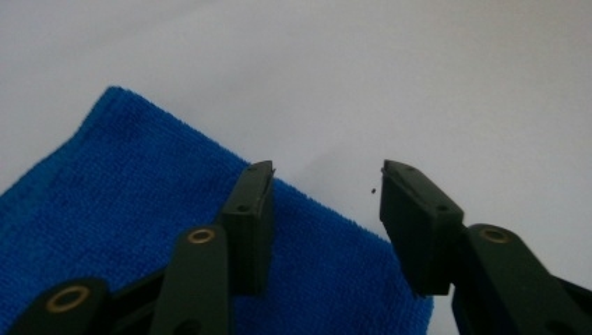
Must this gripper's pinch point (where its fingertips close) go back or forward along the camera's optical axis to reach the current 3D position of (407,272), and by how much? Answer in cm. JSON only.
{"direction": "back", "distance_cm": 3.2}

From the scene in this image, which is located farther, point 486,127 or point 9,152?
point 486,127

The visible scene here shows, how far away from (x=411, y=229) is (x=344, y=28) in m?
0.151

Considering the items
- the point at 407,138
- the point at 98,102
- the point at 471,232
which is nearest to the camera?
the point at 471,232

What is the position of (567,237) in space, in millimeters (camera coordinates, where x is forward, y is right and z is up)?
(141, 128, -33)

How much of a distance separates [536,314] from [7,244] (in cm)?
14.3

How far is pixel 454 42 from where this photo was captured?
0.192 m

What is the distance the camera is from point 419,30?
0.194 m

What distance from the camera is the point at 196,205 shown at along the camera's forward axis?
0.371 ft

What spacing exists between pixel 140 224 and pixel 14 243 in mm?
39

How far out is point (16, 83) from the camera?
0.508 feet

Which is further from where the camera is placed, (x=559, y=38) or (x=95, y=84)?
(x=559, y=38)

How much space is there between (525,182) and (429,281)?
0.387ft

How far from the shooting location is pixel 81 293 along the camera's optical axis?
55 millimetres

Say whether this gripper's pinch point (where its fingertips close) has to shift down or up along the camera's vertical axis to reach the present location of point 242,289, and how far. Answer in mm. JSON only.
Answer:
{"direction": "down", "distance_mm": 21}

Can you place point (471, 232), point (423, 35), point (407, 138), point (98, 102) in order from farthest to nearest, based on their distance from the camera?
point (423, 35) → point (407, 138) → point (98, 102) → point (471, 232)

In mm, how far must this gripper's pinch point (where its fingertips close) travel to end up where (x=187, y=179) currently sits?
52

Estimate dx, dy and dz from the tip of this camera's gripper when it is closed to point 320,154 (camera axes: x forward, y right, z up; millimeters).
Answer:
(37, 2, 14)

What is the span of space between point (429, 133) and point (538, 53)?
4.18 inches

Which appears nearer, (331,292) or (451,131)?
(331,292)

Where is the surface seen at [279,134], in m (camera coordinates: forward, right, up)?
(0.154, -0.008, 0.017)

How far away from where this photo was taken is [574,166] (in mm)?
159

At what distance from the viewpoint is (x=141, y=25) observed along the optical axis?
0.584ft

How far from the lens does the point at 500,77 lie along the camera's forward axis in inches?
7.17

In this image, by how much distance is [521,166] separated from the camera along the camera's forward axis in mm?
156

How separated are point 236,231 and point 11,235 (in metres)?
0.088

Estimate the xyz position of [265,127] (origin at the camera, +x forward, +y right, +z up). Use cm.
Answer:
(15.5, -1.6, 2.0)
